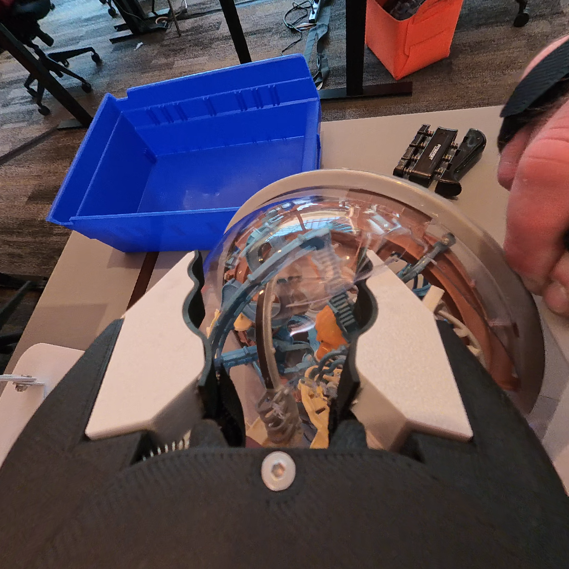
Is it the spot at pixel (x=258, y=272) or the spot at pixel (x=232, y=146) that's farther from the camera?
The spot at pixel (x=232, y=146) is further.
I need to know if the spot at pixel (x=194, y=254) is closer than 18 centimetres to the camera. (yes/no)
yes
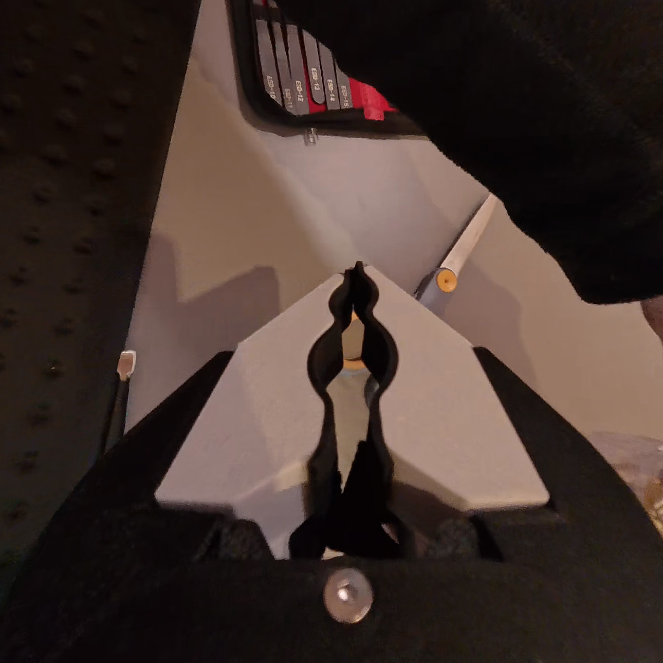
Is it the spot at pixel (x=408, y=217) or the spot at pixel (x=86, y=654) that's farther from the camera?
The spot at pixel (x=408, y=217) is further.
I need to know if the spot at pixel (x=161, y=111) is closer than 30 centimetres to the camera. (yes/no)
yes
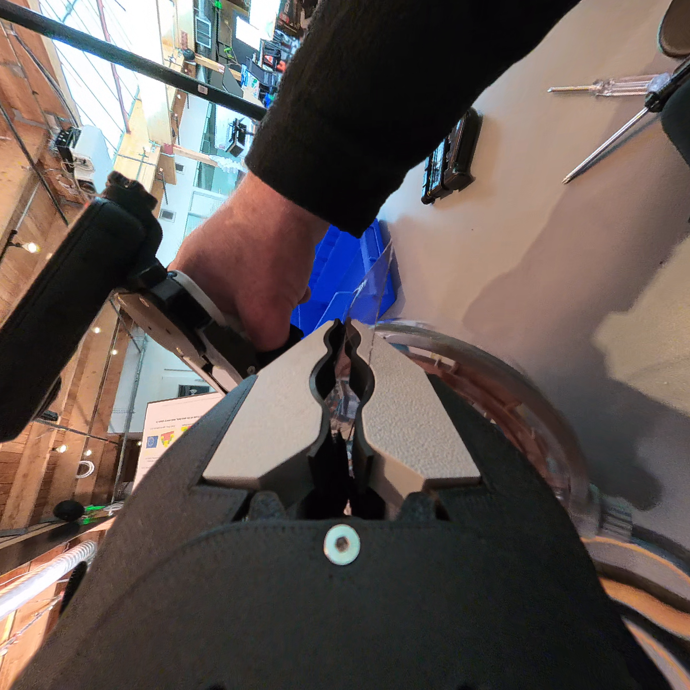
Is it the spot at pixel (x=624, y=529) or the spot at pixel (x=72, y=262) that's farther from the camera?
The spot at pixel (x=624, y=529) is further.
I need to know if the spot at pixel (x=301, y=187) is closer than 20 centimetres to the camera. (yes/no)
yes
